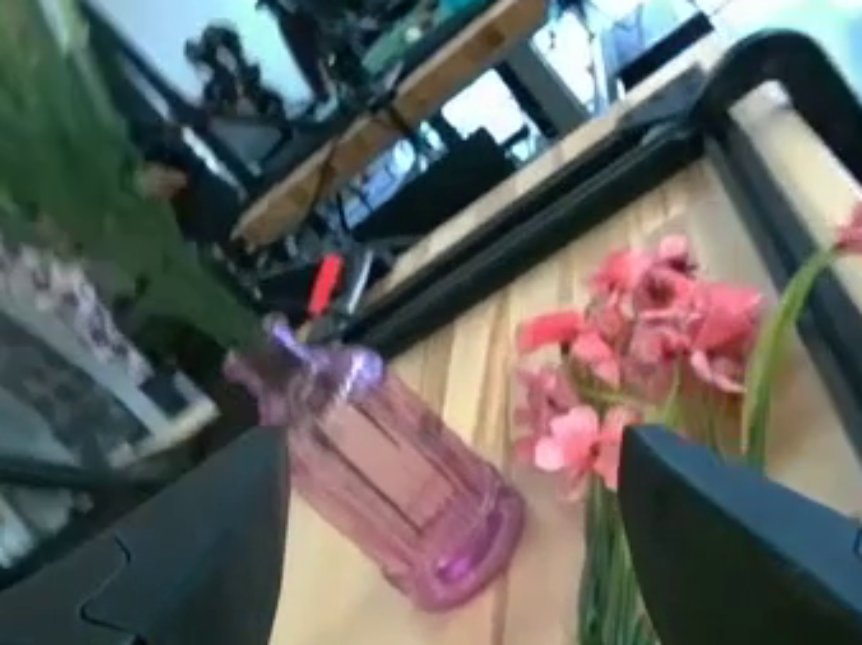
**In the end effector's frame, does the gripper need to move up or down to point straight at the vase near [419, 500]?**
Down.

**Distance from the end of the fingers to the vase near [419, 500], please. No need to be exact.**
Approximately 21 centimeters.

